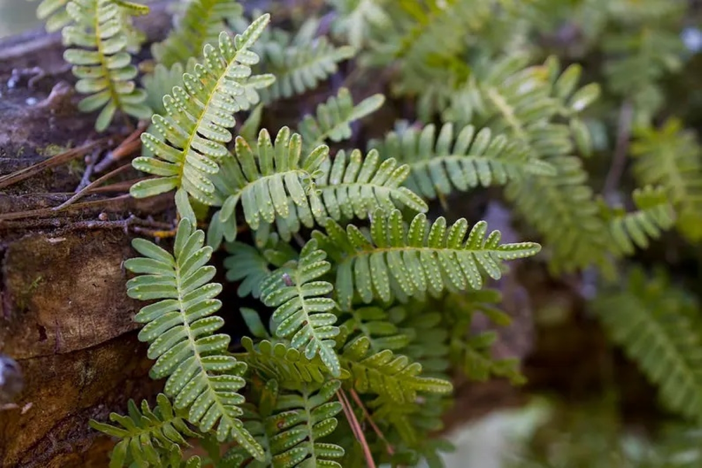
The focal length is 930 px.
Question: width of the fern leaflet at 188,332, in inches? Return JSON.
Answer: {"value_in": 1.3}

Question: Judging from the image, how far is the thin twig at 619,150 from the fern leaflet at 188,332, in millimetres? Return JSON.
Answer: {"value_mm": 345}

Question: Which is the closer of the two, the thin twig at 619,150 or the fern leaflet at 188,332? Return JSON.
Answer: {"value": "fern leaflet"}

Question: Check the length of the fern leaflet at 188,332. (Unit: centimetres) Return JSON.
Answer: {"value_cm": 9.8}

